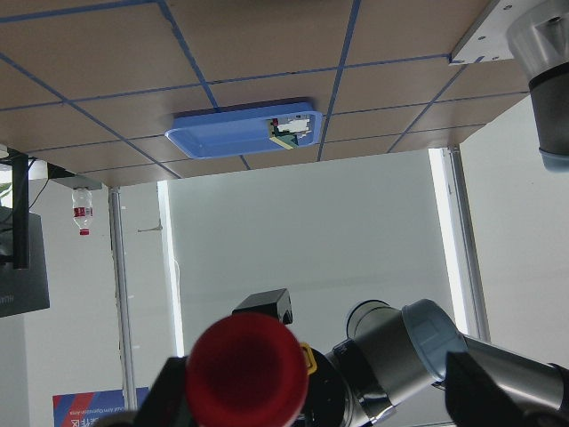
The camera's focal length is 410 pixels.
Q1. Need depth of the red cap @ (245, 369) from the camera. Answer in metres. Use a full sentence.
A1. The range from the camera to the red cap @ (245, 369) is 0.130 metres.

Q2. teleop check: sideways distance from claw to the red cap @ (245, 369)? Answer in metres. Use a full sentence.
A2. The off-center distance of the red cap @ (245, 369) from the gripper centerline is 0.024 metres to the left.

